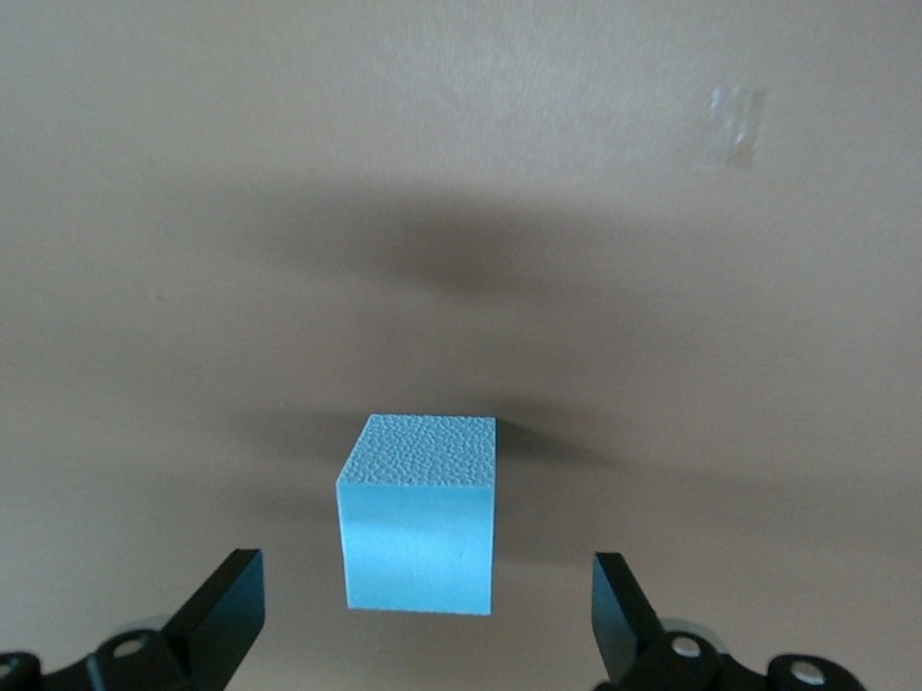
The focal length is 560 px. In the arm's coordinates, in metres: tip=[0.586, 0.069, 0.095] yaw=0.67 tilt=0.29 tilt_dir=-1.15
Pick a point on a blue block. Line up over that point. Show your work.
Blue block: pixel (421, 510)
Where the gripper would land: (459, 404)
Gap right in the picture ~ -0.010 m
Gap up in the picture ~ -0.015 m
Picture right, in the arm's axes = (cos(yaw), sin(yaw)) = (cos(0.67), sin(0.67)) = (0.784, 0.621)
Picture up, in the arm's axes = (-sin(yaw), cos(yaw)) = (-0.621, 0.784)
Move = gap right * picture right + gap up * picture up = -0.010 * (0.784, 0.621) + (-0.015) * (-0.621, 0.784) = (0.001, -0.018) m
Target = tip + move = (0.586, 0.069) + (0.001, -0.018) = (0.587, 0.051) m
Distance to move = sqrt(0.001**2 + (-0.018)**2) = 0.018 m
Lined up before the move (within 0.02 m)? 0.018 < 0.02, so yes
